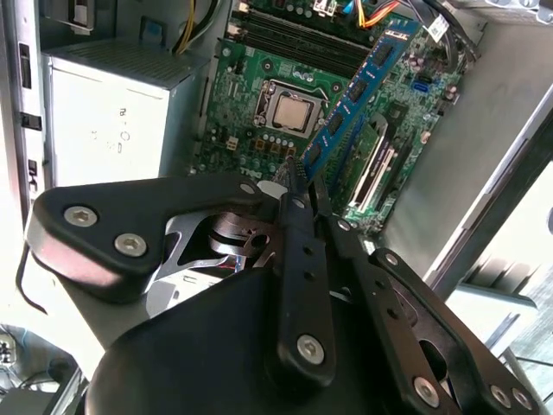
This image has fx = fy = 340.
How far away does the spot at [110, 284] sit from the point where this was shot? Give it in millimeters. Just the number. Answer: 72
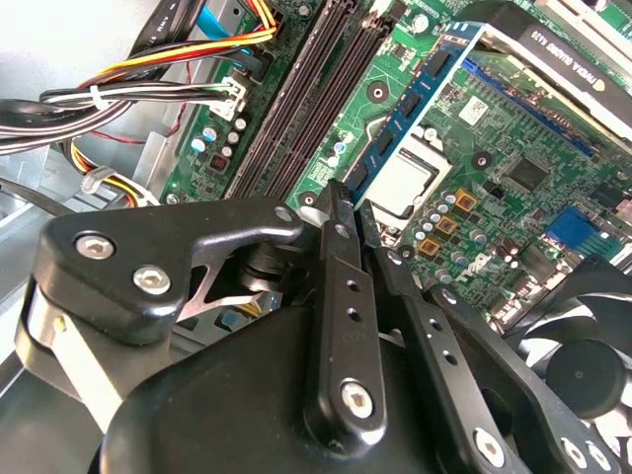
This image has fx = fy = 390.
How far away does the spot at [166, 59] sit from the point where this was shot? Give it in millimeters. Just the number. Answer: 157
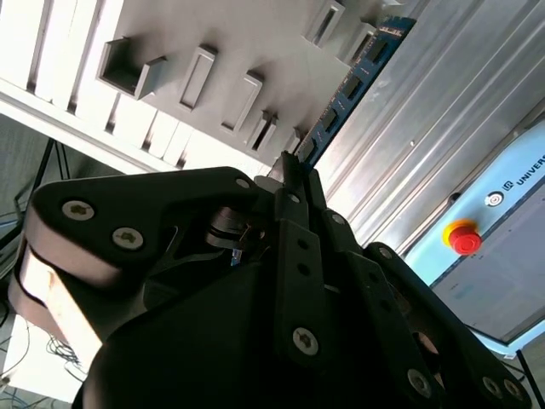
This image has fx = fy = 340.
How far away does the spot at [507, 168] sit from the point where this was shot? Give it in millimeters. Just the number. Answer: 321
